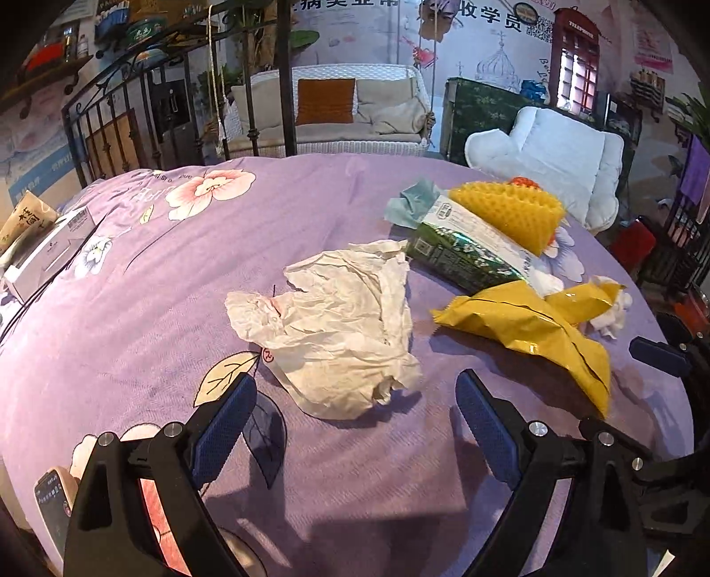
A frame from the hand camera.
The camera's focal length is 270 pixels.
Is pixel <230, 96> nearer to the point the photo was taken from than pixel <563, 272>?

No

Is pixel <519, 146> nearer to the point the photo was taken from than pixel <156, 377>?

No

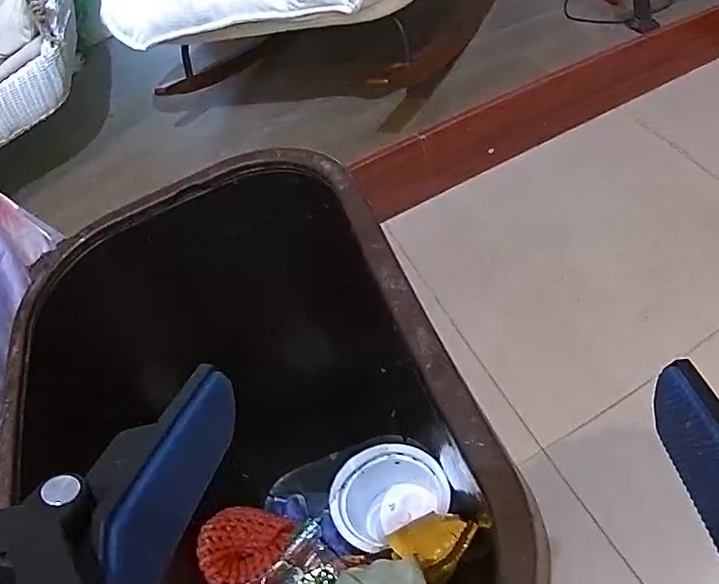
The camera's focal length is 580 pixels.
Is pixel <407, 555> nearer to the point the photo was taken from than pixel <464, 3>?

Yes

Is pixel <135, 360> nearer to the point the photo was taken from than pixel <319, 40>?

Yes

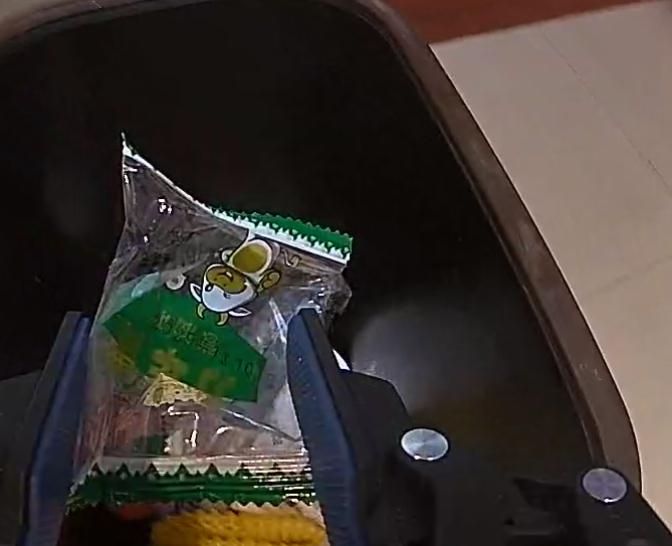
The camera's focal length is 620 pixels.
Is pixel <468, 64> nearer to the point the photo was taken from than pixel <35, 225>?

No

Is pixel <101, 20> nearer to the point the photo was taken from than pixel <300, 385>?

No

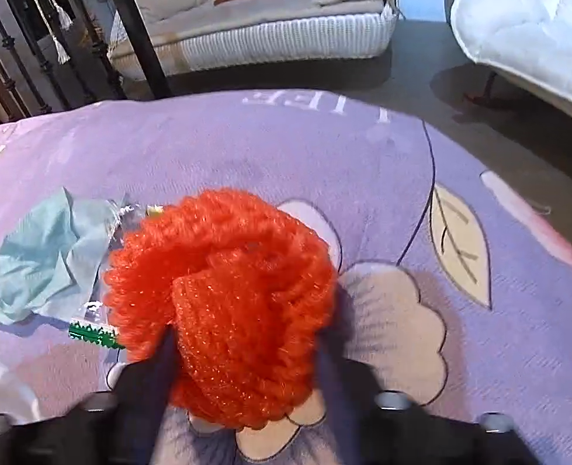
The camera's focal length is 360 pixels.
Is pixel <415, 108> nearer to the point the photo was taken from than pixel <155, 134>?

No

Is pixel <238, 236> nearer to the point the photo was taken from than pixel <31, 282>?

Yes

